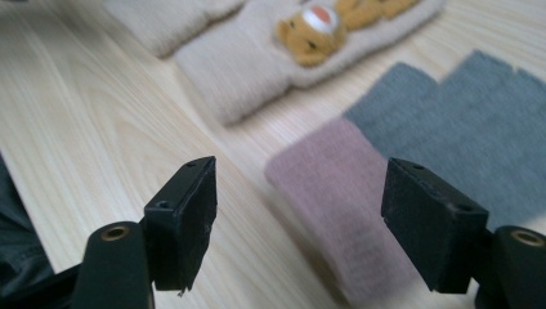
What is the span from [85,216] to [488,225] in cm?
20.1

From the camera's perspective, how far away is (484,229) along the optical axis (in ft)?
0.21

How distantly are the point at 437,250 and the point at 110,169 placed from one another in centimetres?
17.1

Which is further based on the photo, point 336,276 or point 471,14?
point 471,14

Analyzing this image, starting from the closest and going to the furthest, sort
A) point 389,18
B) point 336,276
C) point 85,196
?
point 336,276 < point 85,196 < point 389,18

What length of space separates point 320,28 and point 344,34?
0.02 meters

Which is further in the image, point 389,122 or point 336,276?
point 389,122

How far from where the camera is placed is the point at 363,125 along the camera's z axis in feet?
0.49

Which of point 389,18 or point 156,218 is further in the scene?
point 389,18

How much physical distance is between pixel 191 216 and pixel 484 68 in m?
0.19

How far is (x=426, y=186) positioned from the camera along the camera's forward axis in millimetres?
76

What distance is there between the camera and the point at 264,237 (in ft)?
0.46

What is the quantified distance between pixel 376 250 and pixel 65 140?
0.645 feet

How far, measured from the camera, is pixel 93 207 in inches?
6.18

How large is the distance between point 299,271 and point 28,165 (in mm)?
179

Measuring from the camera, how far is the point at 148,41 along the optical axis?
19.8cm

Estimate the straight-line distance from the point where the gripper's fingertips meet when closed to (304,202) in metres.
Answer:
0.02

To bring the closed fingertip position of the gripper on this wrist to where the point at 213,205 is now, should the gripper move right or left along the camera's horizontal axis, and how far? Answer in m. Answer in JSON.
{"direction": "left", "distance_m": 0.029}

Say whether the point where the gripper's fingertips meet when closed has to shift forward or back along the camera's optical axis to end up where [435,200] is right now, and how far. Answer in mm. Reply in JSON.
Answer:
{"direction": "back", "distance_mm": 41}

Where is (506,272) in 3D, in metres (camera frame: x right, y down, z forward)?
(0.045, 0.023, 0.053)

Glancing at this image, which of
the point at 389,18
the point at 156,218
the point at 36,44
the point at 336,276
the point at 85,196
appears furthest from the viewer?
the point at 36,44

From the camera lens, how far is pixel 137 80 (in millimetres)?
200

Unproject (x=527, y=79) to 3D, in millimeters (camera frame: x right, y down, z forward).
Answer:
(143, -42, 157)

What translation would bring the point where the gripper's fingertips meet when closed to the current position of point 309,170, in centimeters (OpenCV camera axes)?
(0.9, 0.1, 2.1)

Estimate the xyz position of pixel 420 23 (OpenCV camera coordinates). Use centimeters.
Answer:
(10.6, -9.3, 19.9)

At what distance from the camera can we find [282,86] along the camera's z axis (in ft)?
0.57

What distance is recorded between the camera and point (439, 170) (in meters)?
0.14
